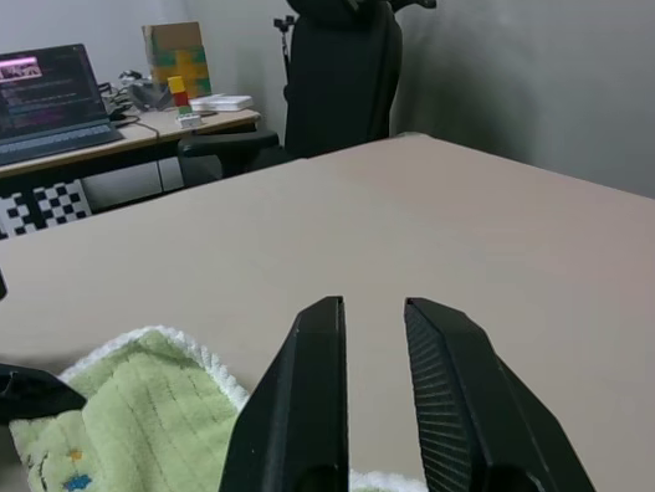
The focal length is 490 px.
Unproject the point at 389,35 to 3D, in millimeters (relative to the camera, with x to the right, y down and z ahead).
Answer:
(113, -382, 900)

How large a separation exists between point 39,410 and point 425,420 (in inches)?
10.58

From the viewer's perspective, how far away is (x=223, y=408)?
0.895 ft

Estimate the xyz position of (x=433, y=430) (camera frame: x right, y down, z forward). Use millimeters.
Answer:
(16, 28, 74)

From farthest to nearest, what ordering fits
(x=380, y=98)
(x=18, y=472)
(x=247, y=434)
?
(x=380, y=98)
(x=18, y=472)
(x=247, y=434)

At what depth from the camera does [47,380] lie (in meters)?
0.277

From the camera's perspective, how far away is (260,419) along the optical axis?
0.066 meters

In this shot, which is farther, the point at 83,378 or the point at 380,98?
the point at 380,98

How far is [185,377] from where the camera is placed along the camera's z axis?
0.296 meters

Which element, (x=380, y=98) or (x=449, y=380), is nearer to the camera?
(x=449, y=380)

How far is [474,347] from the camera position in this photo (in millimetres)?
75

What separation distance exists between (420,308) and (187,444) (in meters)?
0.206

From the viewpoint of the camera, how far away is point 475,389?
6.7cm

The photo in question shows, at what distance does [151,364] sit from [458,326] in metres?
0.268

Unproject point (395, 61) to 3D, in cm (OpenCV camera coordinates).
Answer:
(12.4, -33.5, 90.1)

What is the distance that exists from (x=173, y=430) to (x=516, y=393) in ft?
0.766

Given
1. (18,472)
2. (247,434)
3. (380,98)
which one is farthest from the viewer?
(380,98)

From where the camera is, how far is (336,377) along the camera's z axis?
6.8 centimetres

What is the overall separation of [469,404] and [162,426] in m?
0.238

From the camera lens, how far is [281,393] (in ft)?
0.220

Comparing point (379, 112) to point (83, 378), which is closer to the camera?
point (83, 378)

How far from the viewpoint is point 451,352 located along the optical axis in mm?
74
